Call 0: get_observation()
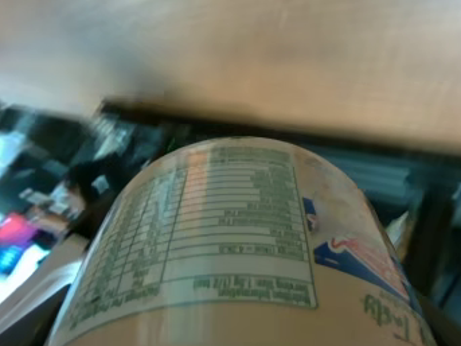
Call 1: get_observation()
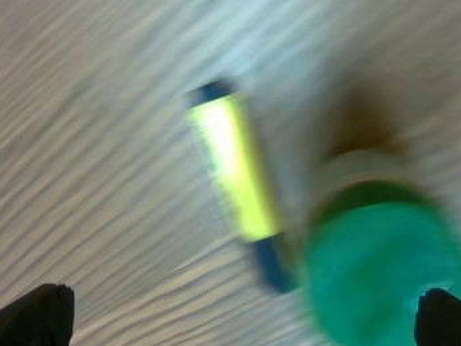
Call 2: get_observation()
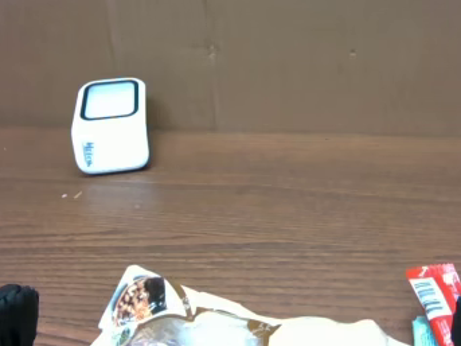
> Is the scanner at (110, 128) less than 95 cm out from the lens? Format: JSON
{"estimate": true}
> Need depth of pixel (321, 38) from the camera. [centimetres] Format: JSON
{"estimate_cm": 55.4}
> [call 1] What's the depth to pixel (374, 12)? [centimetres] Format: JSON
{"estimate_cm": 20.8}
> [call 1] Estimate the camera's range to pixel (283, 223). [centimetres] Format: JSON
{"estimate_cm": 24.8}
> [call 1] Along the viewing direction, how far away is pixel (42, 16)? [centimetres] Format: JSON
{"estimate_cm": 24.0}
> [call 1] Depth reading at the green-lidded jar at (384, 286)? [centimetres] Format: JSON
{"estimate_cm": 15.5}
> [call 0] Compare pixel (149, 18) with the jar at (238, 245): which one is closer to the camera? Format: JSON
{"estimate": "jar at (238, 245)"}
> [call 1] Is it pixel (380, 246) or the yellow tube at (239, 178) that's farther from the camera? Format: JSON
{"estimate": "yellow tube at (239, 178)"}
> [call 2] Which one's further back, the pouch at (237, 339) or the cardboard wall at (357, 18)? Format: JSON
{"estimate": "cardboard wall"}
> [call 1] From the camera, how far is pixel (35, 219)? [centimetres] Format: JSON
{"estimate_cm": 27.7}
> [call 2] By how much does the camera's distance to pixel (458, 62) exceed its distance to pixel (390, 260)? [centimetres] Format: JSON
{"estimate_cm": 15.4}
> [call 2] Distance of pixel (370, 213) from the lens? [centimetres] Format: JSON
{"estimate_cm": 43.5}
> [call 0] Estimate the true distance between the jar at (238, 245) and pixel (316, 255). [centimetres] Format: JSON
{"estimate_cm": 1.1}
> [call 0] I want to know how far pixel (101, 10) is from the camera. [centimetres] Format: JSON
{"estimate_cm": 34.9}
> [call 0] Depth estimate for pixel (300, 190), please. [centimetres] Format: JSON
{"estimate_cm": 7.5}
